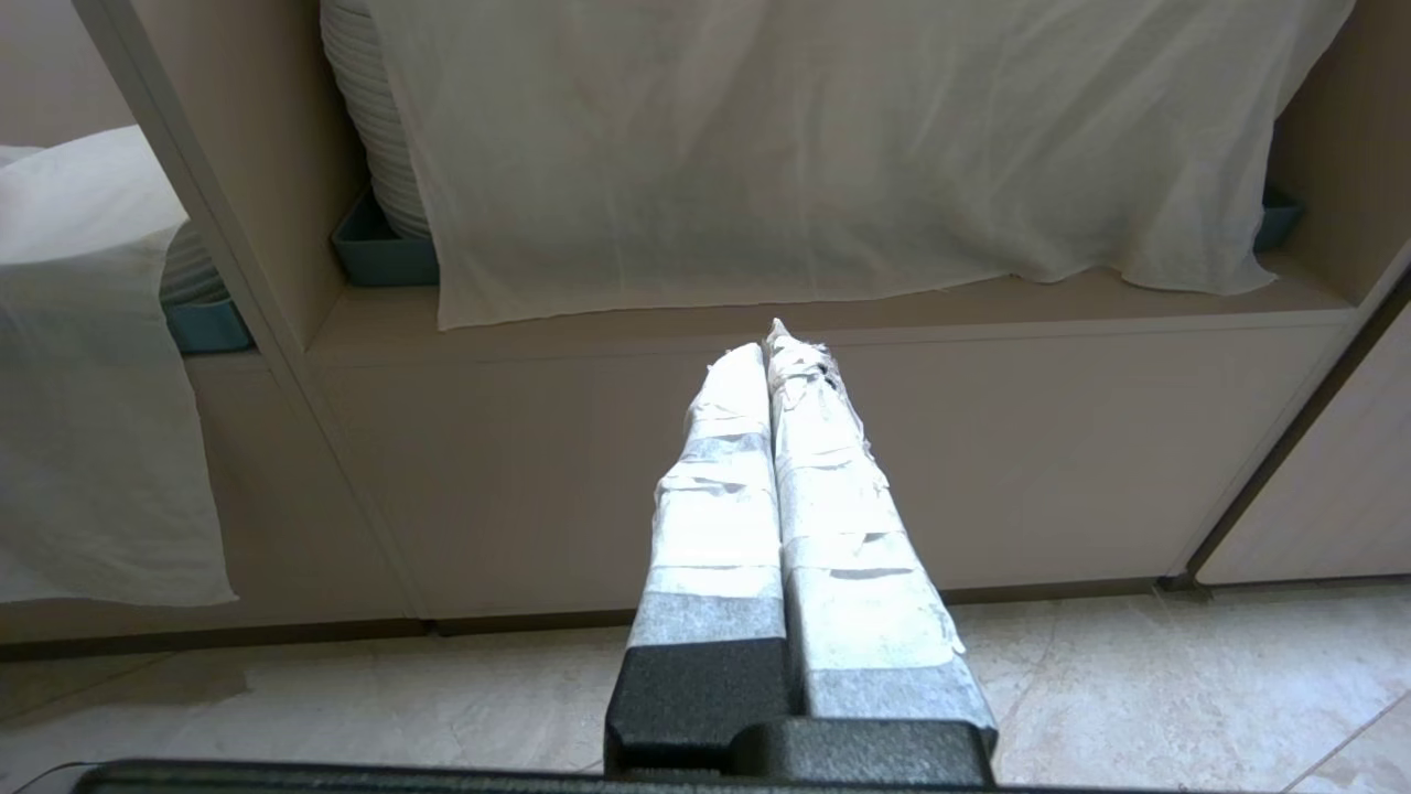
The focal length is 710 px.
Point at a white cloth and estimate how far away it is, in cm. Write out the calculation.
Pixel: (110, 527)
Edges: (117, 129), (117, 600)
Size in the image = 600 - 129 = 471 px
Actual size ≈ 41.0 cm
Distance from the camera = focal length × actual size / size in the image = 710 × 41.0 / 471 = 61.8 cm
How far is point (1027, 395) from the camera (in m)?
0.571
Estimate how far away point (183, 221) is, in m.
0.495
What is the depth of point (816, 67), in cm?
48.5
